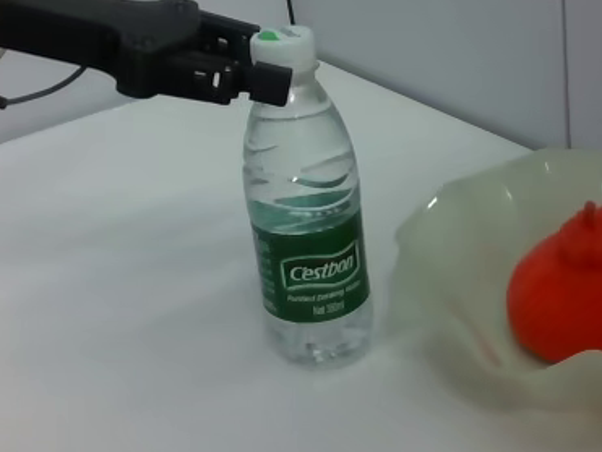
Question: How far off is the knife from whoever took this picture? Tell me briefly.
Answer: I don't see a knife.

